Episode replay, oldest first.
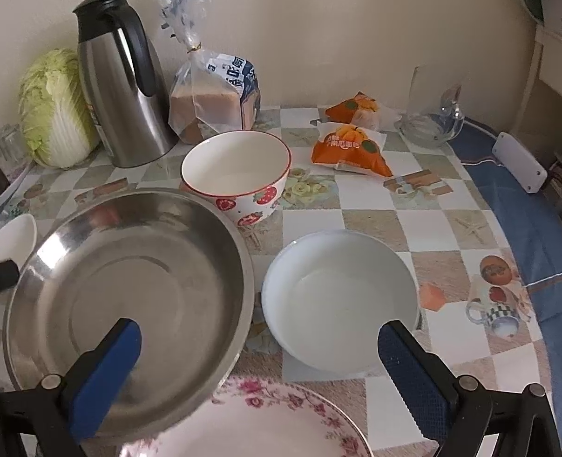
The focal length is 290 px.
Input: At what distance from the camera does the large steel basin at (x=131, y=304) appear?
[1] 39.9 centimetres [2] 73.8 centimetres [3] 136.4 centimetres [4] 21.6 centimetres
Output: [4] 21.6 centimetres
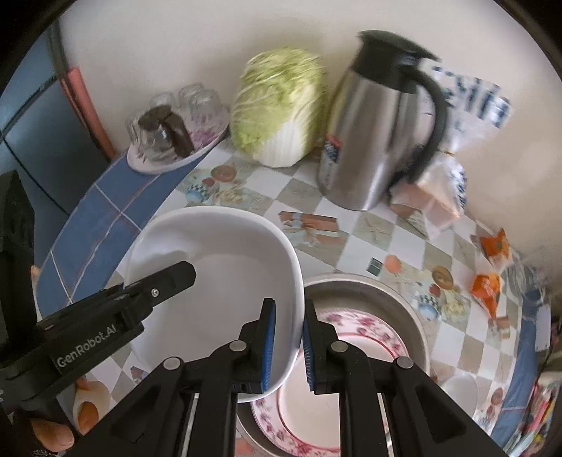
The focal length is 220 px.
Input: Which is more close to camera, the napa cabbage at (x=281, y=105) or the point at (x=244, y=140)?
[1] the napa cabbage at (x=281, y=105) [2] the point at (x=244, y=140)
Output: [1] the napa cabbage at (x=281, y=105)
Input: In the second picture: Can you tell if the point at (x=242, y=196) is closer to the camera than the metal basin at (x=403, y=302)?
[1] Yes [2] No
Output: [2] No
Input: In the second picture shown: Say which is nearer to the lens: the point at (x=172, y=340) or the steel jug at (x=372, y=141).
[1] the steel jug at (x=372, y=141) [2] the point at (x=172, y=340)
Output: [2] the point at (x=172, y=340)
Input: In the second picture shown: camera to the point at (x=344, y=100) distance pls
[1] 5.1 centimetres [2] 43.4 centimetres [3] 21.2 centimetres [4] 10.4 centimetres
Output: [3] 21.2 centimetres
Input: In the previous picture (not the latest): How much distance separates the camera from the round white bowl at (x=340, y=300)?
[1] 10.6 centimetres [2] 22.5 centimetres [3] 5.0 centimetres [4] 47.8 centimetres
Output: [2] 22.5 centimetres
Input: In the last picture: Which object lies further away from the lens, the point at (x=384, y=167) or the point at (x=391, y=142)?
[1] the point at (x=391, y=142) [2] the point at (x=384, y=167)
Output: [2] the point at (x=384, y=167)
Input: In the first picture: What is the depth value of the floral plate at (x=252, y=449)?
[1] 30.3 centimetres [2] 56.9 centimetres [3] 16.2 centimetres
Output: [3] 16.2 centimetres
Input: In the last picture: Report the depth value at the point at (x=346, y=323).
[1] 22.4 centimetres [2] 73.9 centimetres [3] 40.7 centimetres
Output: [1] 22.4 centimetres
